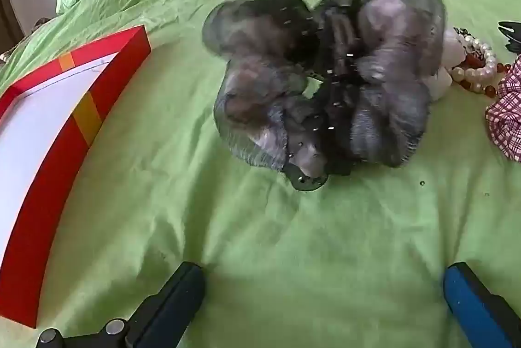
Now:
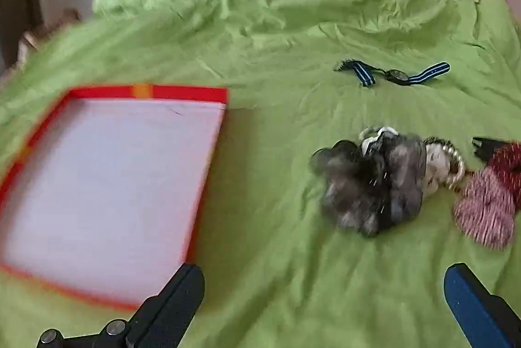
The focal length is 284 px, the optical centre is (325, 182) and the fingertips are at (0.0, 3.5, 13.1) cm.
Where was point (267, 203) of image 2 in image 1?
[150, 150]
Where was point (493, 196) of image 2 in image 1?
out of view
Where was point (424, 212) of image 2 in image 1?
[436, 121]
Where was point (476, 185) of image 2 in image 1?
[520, 76]
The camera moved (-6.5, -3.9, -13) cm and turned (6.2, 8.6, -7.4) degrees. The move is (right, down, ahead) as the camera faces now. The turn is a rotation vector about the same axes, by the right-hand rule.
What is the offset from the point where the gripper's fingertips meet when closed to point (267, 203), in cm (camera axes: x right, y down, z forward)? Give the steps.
In image 1: (150, 150)
Lens distortion: too large to triangulate
Depth ~ 24.8 cm
Right of the camera = (x - centre x) * depth / focal length = (267 - 325) * 24.8 / 284 = -5.1 cm
Down from the camera = (y - centre y) * depth / focal length = (203 - 182) * 24.8 / 284 = 1.8 cm
Offset = (right, down, depth) - fingertips = (-5.1, 1.8, 24.8) - (0.0, 3.5, 13.1) = (-5.1, -1.7, 11.7) cm
Would the fingertips close on that exact spot? no
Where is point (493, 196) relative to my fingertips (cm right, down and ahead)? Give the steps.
In image 1: out of view, so can't triangulate
Depth ~ 27.2 cm
Right of the camera ~ 18.4 cm
Down from the camera ~ 1.5 cm
Offset = (right, down, depth) - fingertips = (18.4, 1.5, 27.2) - (0.0, 3.5, 13.1) = (18.4, -2.0, 14.1) cm
Would the fingertips close on that exact spot? no
